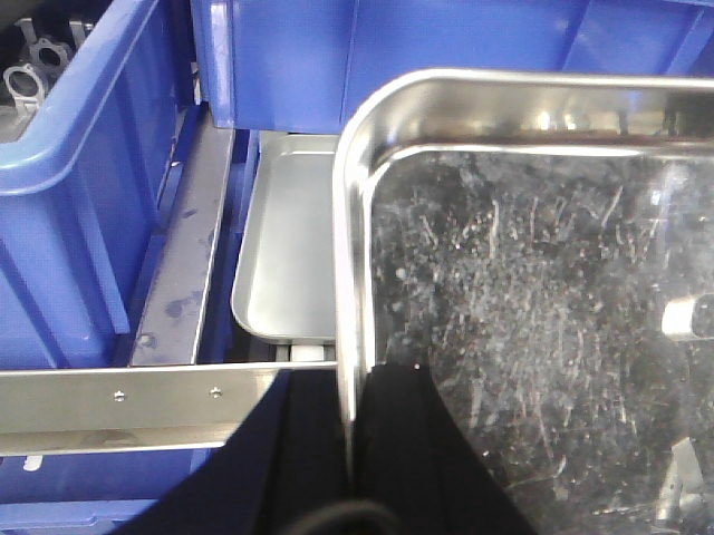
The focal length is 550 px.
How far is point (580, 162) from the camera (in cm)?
16.9
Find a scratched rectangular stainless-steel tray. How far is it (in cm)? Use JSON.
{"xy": [283, 287], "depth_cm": 44.3}
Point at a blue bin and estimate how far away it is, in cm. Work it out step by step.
Position in the image: (291, 66)
Endpoints: (200, 66), (690, 66)
Size in the image = 690 - 200 = 490 px
Physical size: about 42.0 cm
Depth = focal length * physical size / size in the image = 550 * 42.0 / 490 = 47.1 cm
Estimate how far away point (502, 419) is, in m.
0.14
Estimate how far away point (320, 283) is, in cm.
44.8
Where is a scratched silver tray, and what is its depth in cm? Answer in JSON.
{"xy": [524, 216], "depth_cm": 15.1}
